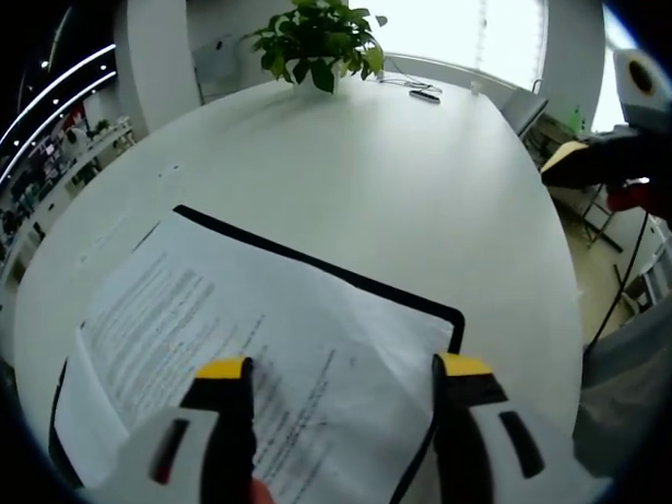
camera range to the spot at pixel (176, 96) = 1.632 metres
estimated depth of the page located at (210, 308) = 0.141 metres
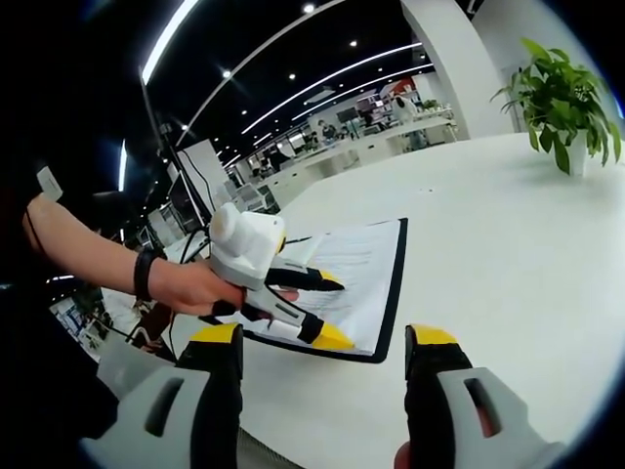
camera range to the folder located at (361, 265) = 0.349 metres
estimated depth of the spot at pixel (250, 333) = 0.325 metres
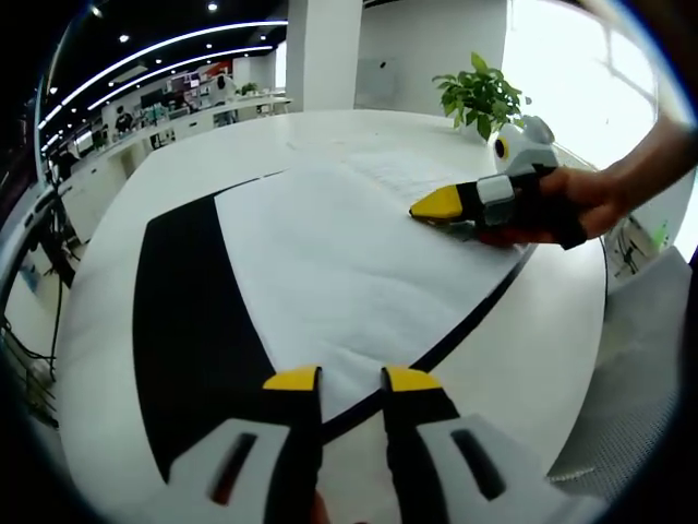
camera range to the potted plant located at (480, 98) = 0.579 metres
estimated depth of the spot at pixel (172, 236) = 0.204 metres
